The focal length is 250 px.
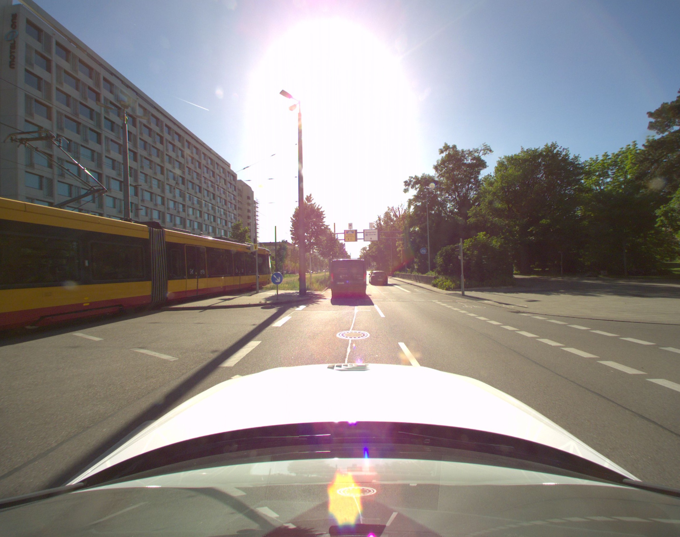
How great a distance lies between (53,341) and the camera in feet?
19.0

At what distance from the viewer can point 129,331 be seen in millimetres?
6609

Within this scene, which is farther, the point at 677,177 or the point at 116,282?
the point at 677,177

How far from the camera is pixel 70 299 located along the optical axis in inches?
279

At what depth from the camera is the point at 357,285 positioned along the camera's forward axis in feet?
45.7

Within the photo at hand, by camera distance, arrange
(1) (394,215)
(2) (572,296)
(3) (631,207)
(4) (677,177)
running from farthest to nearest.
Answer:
(1) (394,215) > (4) (677,177) > (3) (631,207) > (2) (572,296)

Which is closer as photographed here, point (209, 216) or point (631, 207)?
point (631, 207)

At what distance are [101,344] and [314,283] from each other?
1633 cm

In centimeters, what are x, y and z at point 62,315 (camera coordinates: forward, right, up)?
(686, -762, -129)

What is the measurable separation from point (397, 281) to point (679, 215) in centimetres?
2258

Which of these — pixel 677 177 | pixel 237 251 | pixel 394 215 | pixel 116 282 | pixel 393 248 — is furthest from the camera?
pixel 394 215

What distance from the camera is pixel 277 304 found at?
11.6 m

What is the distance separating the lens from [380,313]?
8.88 m

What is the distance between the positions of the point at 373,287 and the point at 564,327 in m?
16.2

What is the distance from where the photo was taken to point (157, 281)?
9939 mm

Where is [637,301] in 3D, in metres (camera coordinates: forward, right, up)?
(10.28, 11.82, -1.39)

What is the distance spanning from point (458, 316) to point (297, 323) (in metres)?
5.23

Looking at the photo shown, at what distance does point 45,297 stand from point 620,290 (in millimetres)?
23850

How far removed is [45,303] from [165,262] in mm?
4223

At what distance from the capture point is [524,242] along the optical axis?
36.9 m

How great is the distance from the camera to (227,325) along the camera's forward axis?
7.12 meters

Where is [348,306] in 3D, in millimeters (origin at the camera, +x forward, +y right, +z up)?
(10879, 134, -1646)

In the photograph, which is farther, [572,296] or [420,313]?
[572,296]
